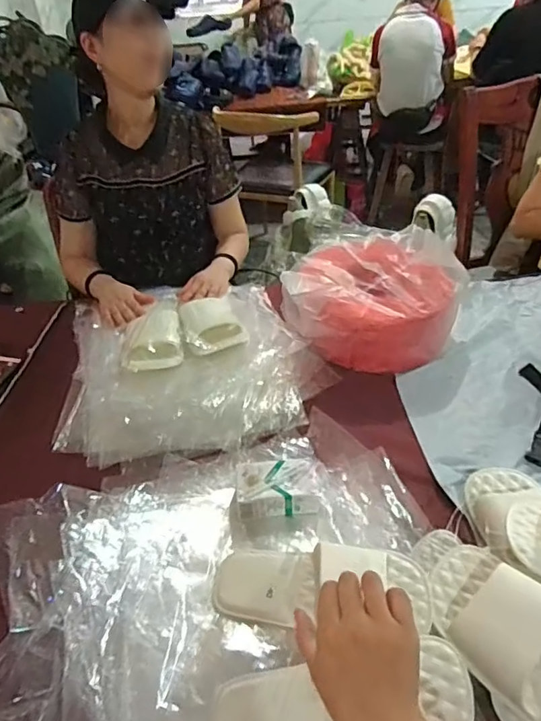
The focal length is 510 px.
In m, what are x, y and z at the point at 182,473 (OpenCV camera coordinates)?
(-0.122, 0.156, 0.699)

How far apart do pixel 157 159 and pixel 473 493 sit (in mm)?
924

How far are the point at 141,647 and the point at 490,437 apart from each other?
54.4cm

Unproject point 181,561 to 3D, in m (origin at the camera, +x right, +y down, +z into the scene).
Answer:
(-0.104, 0.233, 0.589)

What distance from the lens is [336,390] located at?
834 mm

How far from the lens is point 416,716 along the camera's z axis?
35.3cm

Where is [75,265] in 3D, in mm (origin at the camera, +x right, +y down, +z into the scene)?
(-467, -228, 1218)

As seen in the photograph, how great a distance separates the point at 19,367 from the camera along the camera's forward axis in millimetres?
931

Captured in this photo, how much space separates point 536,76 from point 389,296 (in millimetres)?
847

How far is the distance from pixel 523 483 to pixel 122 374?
636 millimetres

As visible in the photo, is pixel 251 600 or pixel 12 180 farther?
pixel 12 180

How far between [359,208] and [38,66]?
1.576 m

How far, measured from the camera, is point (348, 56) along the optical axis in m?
2.426

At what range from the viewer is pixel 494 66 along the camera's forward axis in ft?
6.591

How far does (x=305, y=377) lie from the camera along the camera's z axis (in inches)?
34.08

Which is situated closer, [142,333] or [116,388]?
[116,388]

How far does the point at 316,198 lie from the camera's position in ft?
4.598

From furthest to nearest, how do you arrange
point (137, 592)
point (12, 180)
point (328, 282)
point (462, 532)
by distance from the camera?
1. point (12, 180)
2. point (328, 282)
3. point (462, 532)
4. point (137, 592)

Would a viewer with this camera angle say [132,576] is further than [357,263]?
No

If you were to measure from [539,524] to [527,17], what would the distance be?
82.44 inches

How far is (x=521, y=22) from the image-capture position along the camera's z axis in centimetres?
191.1

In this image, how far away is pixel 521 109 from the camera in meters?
1.280

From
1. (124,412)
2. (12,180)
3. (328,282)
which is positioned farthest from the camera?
(12,180)
